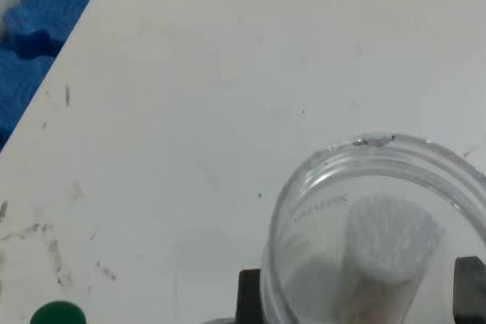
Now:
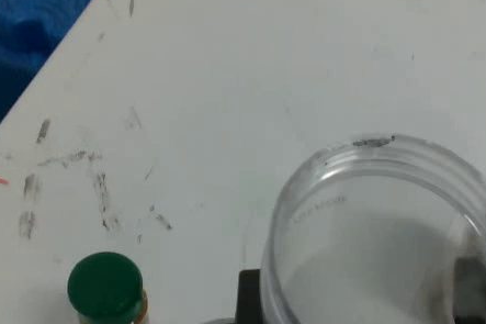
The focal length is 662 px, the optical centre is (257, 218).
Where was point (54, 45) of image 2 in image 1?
[7, 135]
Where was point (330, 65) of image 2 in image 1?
[237, 128]
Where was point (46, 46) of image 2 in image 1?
[0, 137]
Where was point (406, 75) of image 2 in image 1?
[300, 128]
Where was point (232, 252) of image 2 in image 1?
[166, 290]
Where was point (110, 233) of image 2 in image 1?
[64, 288]
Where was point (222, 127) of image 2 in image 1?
[151, 190]
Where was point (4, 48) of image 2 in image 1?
out of view
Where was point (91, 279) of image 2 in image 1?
[45, 323]
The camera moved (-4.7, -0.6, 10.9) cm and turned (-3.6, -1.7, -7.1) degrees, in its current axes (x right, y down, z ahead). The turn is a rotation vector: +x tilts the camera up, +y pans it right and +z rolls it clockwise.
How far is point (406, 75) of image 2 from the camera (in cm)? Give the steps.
Same point in image 1: (300, 128)
Lens distortion: small
Corrected for the turn = (300, 128) rotated by (3.6, 1.7, 7.1) degrees = (334, 92)
Disparity in x = 334 - 406 = -72 px
Pixels from centre = 334 - 257 = 77 px
Depth = (focal length × move right - pixels from centre × move ahead) / disparity = (662 × (-4.7) - 77 × 10.9) / (-72) = (-3111.4 - 839.3) / (-72) = -3950.7 / (-72) = 54.9 cm
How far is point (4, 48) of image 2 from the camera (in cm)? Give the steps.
Same point in image 1: out of view, so can't triangulate
Depth by eye ≈ 65.5 cm
